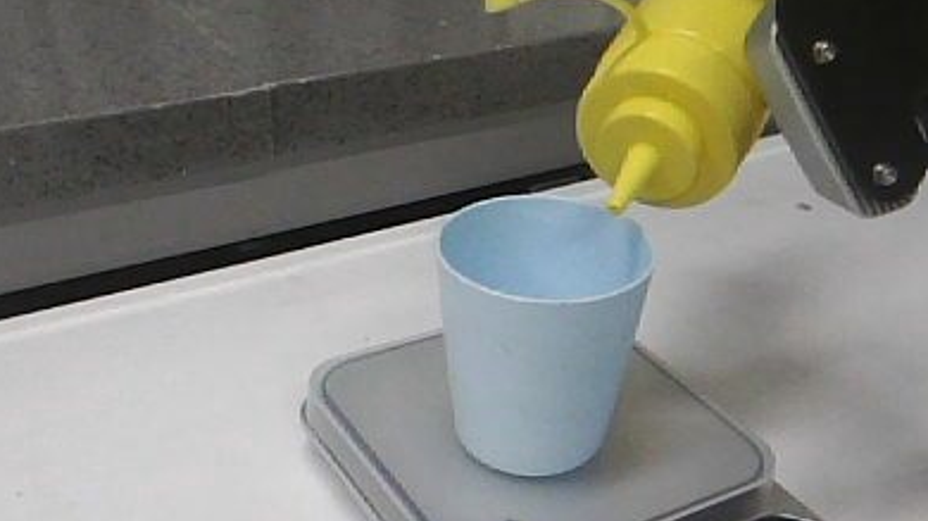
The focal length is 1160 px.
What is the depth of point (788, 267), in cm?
64.8
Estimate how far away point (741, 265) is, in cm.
64.8
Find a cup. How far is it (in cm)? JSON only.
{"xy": [546, 334], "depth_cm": 37.6}
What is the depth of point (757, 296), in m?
0.621
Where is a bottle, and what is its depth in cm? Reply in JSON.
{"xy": [676, 77], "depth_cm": 37.9}
